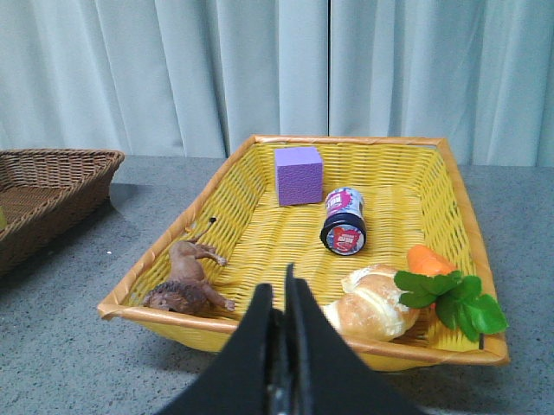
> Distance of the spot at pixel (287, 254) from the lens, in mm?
489 mm
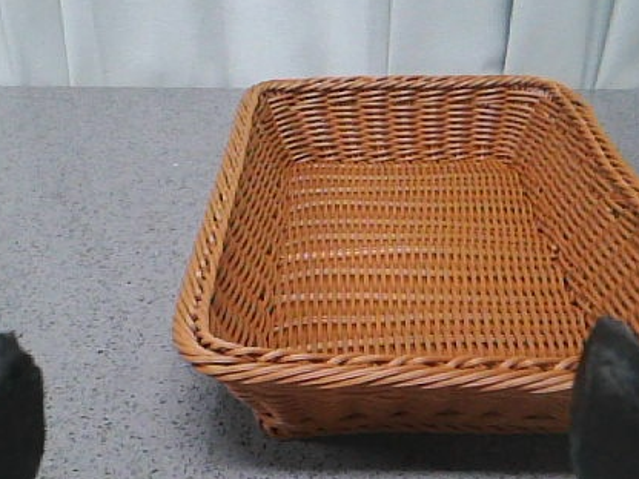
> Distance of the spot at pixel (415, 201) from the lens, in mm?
524 mm
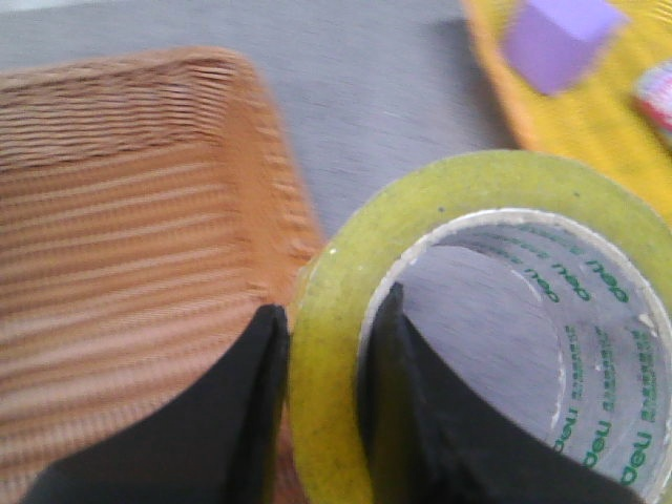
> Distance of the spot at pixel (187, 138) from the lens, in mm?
393 mm
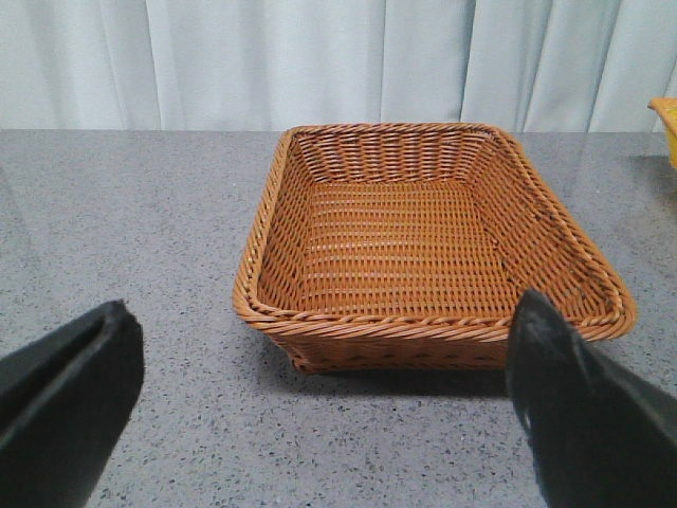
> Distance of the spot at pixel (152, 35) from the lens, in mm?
682 mm
